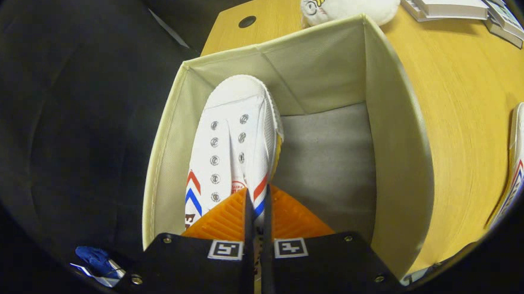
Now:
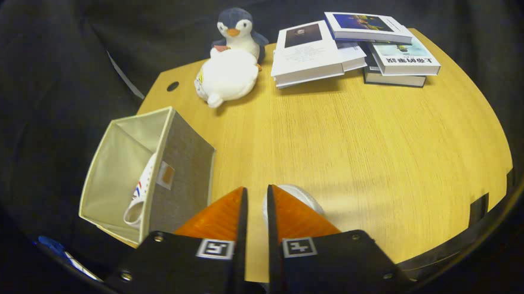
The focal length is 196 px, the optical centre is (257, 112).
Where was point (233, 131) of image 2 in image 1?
hidden
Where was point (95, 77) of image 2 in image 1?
[130, 32]
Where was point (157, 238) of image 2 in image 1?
on the gripper
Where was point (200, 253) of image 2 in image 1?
on the gripper
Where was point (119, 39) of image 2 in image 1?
out of view
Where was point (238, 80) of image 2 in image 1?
[382, 3]
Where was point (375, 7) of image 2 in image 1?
out of view
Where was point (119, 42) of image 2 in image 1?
out of view
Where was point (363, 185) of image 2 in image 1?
out of view
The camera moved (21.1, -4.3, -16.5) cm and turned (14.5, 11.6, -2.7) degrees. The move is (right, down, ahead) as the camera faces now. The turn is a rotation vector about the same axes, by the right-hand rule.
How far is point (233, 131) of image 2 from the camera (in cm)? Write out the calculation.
Same point in image 1: hidden, so can't triangulate
Depth by eye ≈ 46.4 cm
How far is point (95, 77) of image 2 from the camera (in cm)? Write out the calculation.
Same point in image 1: (130, 32)
Lens distortion: too large to triangulate
Depth by eye ≈ 73.4 cm
